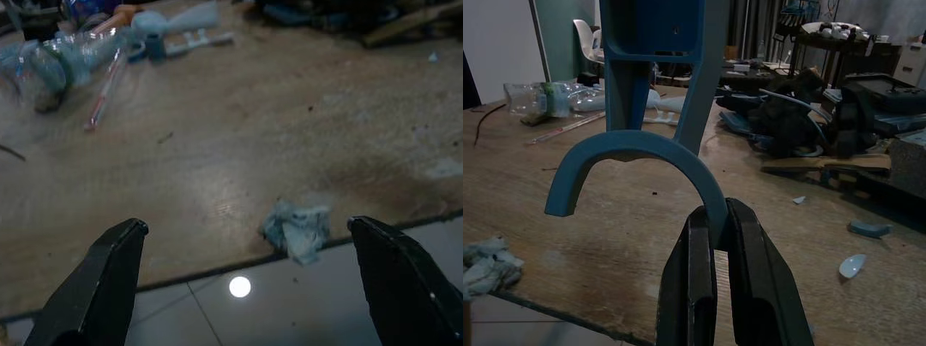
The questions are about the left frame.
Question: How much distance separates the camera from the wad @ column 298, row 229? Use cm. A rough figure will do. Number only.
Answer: 23

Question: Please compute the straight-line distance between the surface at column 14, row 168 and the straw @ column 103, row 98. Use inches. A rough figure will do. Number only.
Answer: 6

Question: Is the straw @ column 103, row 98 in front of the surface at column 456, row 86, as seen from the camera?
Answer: no

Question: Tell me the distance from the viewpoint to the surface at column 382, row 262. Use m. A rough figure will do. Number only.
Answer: 0.09

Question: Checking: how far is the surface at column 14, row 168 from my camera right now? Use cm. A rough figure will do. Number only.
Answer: 37

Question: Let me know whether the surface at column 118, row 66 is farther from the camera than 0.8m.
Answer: no

